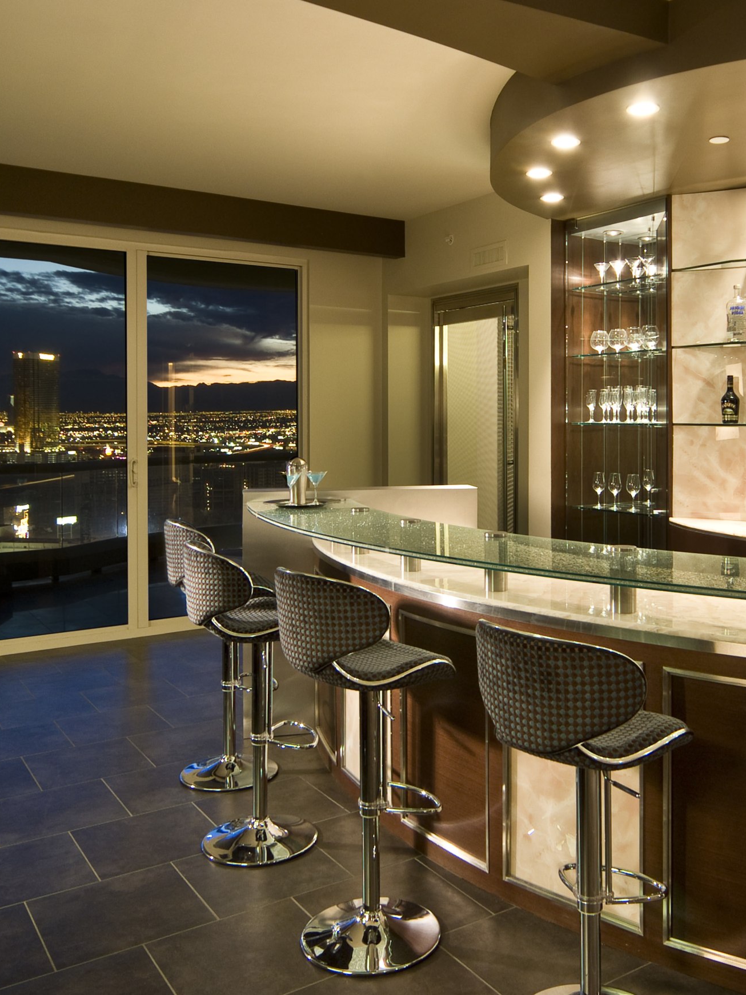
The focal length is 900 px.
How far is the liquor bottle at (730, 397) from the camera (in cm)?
480.5
